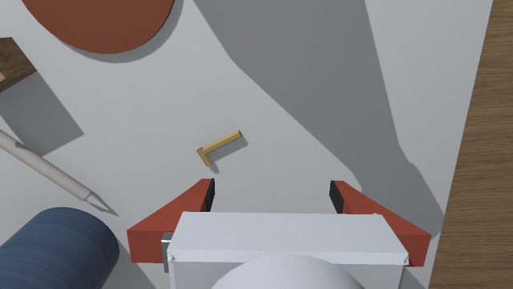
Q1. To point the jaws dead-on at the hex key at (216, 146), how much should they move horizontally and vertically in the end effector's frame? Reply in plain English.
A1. Needs 38 mm to the left and 5 mm up to point at the hex key at (216, 146).

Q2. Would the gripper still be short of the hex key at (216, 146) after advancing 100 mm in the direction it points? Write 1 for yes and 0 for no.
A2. 0

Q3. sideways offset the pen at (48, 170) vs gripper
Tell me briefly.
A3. From here, 166 mm to the left.

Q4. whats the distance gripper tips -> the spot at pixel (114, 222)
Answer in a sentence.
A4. I estimate 160 mm.

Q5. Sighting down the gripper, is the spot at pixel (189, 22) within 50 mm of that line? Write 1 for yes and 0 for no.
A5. 0

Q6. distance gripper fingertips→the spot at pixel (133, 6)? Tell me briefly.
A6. Around 139 mm to the spot at pixel (133, 6).

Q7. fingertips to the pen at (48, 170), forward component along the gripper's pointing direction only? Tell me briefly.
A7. The pen at (48, 170): 52 mm.

